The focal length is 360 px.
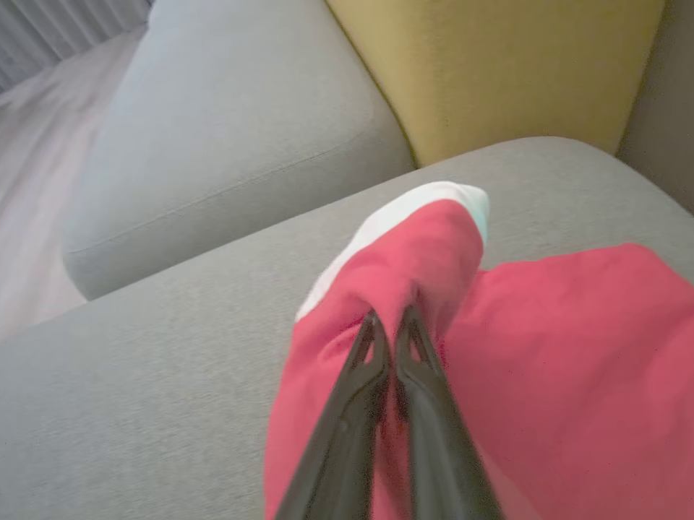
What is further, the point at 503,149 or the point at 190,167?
the point at 190,167

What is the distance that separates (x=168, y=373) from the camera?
287 mm

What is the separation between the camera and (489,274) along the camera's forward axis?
239 millimetres

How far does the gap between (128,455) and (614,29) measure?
62.1 centimetres

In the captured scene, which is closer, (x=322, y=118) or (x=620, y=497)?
(x=620, y=497)

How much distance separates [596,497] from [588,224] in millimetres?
202

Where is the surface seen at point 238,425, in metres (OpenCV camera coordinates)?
(-0.073, 0.111, 0.240)

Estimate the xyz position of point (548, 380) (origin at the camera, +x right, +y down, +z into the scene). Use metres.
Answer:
(0.112, 0.067, 0.182)

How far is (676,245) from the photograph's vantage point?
0.24 m

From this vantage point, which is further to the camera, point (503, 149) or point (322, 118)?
point (322, 118)

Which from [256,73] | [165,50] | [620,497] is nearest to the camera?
[620,497]

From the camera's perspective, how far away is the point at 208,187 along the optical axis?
1.751ft

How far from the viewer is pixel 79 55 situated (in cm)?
306.1

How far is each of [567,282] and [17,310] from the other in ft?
4.90

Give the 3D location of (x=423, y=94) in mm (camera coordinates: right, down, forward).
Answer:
(96, -206, 453)

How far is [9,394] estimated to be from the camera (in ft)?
1.10

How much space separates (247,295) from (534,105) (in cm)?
41.0

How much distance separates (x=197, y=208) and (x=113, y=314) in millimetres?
212

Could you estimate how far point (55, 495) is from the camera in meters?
0.25

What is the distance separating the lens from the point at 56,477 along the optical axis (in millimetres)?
259

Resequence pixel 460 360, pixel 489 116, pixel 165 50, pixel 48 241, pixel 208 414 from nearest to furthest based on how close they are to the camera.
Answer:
pixel 460 360 → pixel 208 414 → pixel 489 116 → pixel 165 50 → pixel 48 241

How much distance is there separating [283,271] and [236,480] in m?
0.17

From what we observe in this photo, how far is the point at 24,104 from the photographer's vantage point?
8.797 ft
